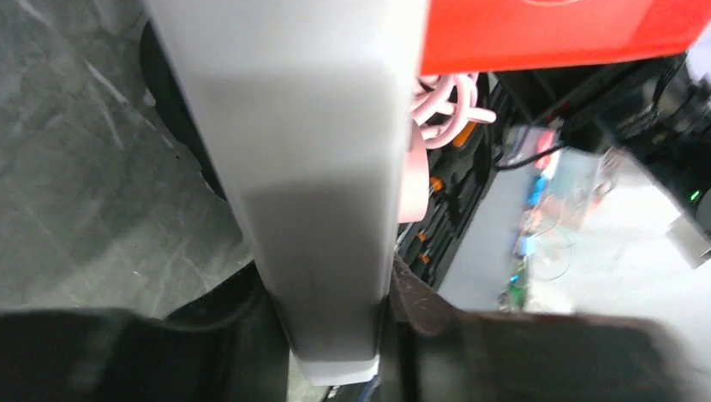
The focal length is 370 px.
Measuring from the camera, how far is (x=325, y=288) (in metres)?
0.091

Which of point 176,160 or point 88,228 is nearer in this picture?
point 88,228

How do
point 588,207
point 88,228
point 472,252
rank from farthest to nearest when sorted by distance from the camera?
point 588,207 > point 472,252 > point 88,228

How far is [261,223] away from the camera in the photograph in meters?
0.071

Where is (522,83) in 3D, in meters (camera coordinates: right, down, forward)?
(0.128, -0.090, 0.281)

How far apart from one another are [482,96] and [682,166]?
189mm

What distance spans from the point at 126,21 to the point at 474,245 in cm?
50.0

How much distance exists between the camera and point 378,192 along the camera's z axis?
68 millimetres

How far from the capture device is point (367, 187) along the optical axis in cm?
6.7

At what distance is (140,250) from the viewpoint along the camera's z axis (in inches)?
6.02

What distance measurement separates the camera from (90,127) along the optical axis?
128 mm

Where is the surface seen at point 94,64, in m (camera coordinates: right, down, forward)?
(-0.089, -0.046, 0.125)

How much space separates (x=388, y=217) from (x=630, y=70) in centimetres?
25.4

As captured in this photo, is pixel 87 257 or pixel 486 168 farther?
pixel 486 168

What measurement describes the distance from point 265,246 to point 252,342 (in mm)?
20

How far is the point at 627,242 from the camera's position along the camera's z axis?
121.6 centimetres

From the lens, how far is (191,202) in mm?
166

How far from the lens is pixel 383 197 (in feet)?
0.227

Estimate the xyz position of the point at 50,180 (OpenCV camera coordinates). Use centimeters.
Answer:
(-10.2, -0.7, 12.3)

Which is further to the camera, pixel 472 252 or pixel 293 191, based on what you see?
pixel 472 252

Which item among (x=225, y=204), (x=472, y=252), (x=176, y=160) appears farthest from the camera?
(x=472, y=252)

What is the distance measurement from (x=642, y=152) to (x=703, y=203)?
2.67 inches

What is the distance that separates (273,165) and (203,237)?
0.131m
